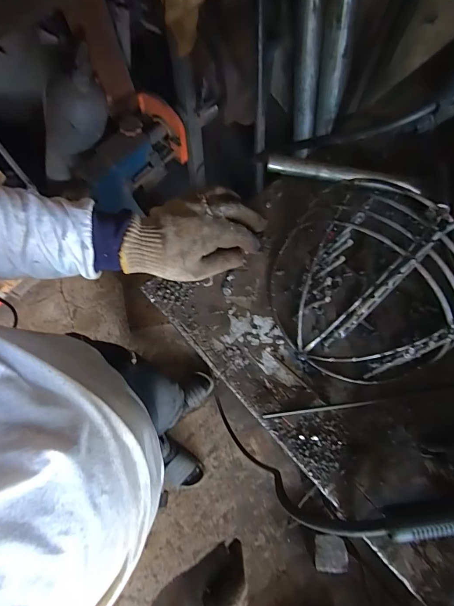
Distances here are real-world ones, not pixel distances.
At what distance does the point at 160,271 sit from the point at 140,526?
250mm

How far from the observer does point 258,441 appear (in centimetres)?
117.9

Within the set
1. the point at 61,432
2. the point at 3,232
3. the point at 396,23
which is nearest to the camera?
the point at 61,432

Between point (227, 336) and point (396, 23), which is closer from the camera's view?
point (227, 336)

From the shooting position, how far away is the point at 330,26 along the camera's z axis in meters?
0.913

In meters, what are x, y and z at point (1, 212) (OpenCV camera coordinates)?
(-0.204, -0.081, 0.317)

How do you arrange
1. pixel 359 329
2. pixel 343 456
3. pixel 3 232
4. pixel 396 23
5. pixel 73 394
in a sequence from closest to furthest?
pixel 73 394 < pixel 3 232 < pixel 343 456 < pixel 359 329 < pixel 396 23

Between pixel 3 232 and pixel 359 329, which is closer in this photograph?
pixel 3 232

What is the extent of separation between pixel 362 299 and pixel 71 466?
28.5 cm

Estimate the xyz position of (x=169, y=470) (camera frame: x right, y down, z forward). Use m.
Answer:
(-0.186, 0.551, 1.092)

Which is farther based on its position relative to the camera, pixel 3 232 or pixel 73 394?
pixel 3 232

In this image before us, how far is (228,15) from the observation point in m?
0.826

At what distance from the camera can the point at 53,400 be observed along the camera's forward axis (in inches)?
10.19

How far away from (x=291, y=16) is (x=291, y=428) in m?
1.291

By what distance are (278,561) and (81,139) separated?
1.466m

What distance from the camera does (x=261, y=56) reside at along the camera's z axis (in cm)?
101.3

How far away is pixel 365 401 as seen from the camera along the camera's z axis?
1.239 feet

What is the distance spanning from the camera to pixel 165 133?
1.144 metres

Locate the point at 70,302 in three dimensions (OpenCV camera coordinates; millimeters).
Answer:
(-612, 2, 1356)

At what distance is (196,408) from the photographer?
1230 millimetres

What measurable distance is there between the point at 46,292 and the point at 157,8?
1059 millimetres

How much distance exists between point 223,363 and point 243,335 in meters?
0.040

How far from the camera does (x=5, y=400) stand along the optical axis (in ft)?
0.759
